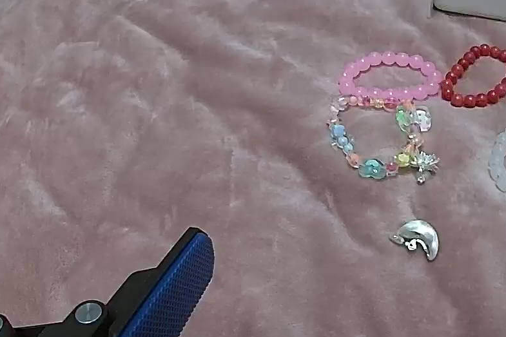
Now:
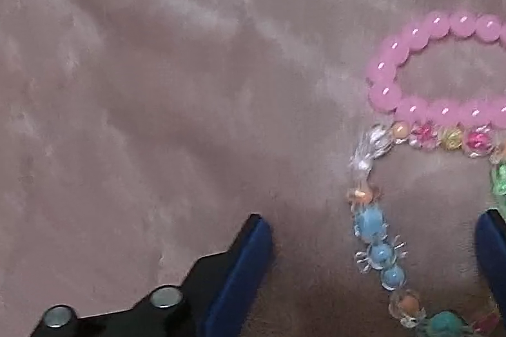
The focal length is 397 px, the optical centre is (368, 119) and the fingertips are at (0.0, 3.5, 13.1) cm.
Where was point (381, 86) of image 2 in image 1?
[345, 83]
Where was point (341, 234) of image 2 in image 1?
[324, 136]
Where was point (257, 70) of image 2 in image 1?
[284, 75]
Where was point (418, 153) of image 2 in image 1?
[361, 109]
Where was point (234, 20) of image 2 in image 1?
[269, 55]
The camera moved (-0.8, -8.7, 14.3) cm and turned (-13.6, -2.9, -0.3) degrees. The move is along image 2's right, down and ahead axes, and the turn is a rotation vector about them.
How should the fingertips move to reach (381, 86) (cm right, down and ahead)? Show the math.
In image 1: (345, 83)
Lens distortion: small
Corrected for the turn = (345, 83) rotated by (13.6, 2.9, 0.3) degrees = (365, -16)
Disparity in y = -16 − 86 = -102 px
Pixels from centre = -16 − 119 = -135 px
Depth = (focal length × move down − pixels from centre × move ahead) / disparity = (397 × (-8.7) − (-135) × 14.3) / (-102) = (-3453.9 − (-1930.5)) / (-102) = -1523.4 / (-102) = 14.9 cm
Right of the camera = (x − centre x) × depth / focal length = (381 − 368) × 14.9 / 397 = 0.5 cm
Down from the camera = (y − centre y) × depth / focal length = (86 − 119) × 14.9 / 397 = -1.2 cm
Offset = (right, down, depth) − fingertips = (0.5, -1.2, 14.9) − (0.0, 3.5, 13.1) = (0.5, -4.7, 1.8) cm
If I closed now, would that point be between the fingertips? no
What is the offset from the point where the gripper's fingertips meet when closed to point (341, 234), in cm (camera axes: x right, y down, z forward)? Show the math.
In image 1: (324, 136)
Lens distortion: small
Corrected for the turn = (324, 136) rotated by (13.6, 2.9, 0.3) degrees = (344, 41)
Disparity in y = 41 − 234 = -193 px
Pixels from centre = 41 − 119 = -78 px
Depth = (focal length × move down − pixels from centre × move ahead) / disparity = (397 × (-8.7) − (-78) × 14.3) / (-193) = (-3453.9 − (-1115.4)) / (-193) = -2338.5 / (-193) = 12.1 cm
Right of the camera = (x − centre x) × depth / focal length = (341 − 368) × 12.1 / 397 = -0.8 cm
Down from the camera = (y − centre y) × depth / focal length = (234 − 119) × 12.1 / 397 = 3.5 cm
Offset = (right, down, depth) − fingertips = (-0.8, 3.5, 12.1) − (0.0, 3.5, 13.1) = (-0.8, 0.0, -1.0) cm
If I closed now, would that point be between the fingertips? yes
